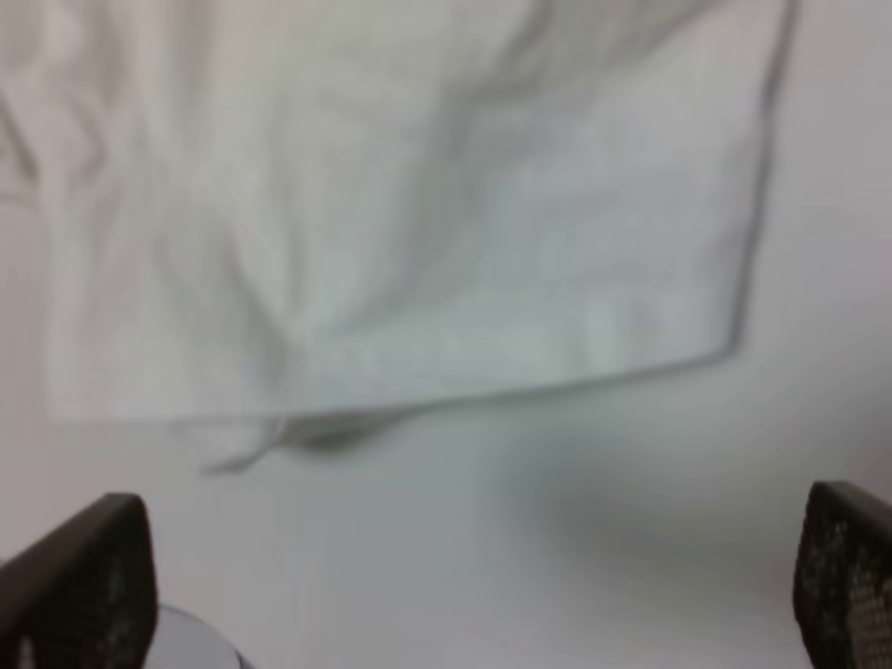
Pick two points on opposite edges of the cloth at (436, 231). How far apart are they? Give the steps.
Actual span ≈ 18.4 cm
Edge pixels: (50, 231), (751, 231)
Span in the image = 751 - 50 = 701 px
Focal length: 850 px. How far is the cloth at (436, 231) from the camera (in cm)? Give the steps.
Depth = focal length * actual span / span in the image = 850 * 18.4 / 701 = 22.3 cm
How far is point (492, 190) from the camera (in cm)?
21.7
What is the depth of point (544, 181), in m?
0.22
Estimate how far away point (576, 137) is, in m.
0.22
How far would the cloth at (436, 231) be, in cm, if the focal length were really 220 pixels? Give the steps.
Depth = focal length * actual span / span in the image = 220 * 18.4 / 701 = 5.8 cm
